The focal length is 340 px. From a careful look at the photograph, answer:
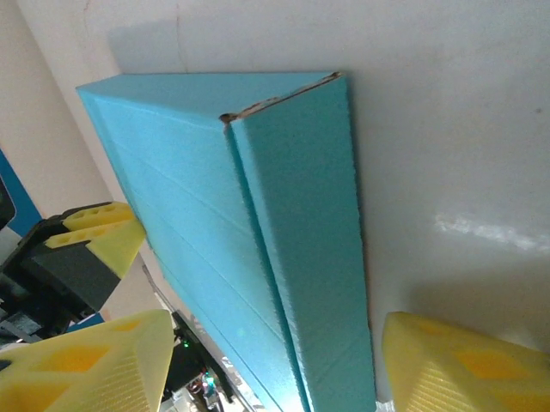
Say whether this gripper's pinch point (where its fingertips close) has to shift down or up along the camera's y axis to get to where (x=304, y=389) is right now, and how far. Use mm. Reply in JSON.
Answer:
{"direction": "down", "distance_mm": 24}

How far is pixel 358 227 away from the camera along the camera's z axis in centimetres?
9.1

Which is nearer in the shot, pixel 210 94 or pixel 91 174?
pixel 210 94

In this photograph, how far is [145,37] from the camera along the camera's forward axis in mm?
160

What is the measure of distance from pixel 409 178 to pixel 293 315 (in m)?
0.044

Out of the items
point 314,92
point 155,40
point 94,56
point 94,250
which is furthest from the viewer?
point 94,56

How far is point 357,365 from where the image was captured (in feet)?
0.374

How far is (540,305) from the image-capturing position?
0.062m

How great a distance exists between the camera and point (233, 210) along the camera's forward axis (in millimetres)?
82

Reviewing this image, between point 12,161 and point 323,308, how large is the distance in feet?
2.400

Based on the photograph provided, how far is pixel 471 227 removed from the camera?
66mm

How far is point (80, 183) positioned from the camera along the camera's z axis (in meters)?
0.688

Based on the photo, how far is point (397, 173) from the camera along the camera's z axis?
75 mm

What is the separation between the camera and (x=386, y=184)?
0.079m

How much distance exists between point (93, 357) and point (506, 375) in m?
0.083

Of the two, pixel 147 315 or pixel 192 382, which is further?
pixel 192 382

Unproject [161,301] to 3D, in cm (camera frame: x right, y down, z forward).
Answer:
(-26.3, 22.6, 79.4)

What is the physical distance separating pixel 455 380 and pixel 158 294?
79.6 cm

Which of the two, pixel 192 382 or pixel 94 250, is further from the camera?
pixel 192 382

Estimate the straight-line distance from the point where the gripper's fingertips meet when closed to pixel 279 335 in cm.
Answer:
0.6

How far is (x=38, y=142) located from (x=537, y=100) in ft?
2.519

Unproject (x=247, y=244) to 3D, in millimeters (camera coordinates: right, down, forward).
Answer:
(-6, 9, 84)

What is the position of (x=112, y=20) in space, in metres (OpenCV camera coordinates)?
(-0.091, -0.105, 0.188)

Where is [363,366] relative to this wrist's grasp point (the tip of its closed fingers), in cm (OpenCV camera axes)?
(3.0, 2.2, 2.3)

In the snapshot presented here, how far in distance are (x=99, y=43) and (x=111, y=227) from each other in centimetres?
12.9

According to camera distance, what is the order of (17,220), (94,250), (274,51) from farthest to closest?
1. (17,220)
2. (94,250)
3. (274,51)

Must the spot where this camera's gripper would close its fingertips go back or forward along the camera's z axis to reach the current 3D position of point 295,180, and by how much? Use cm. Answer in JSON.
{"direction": "back", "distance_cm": 2.1}
